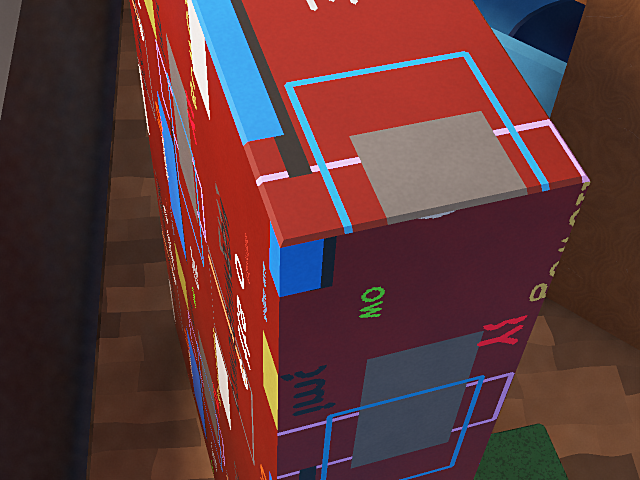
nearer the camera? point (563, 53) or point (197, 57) point (197, 57)
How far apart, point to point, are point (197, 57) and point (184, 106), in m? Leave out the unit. 0.042
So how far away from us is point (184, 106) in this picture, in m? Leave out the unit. 0.228
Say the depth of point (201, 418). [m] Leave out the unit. 0.430
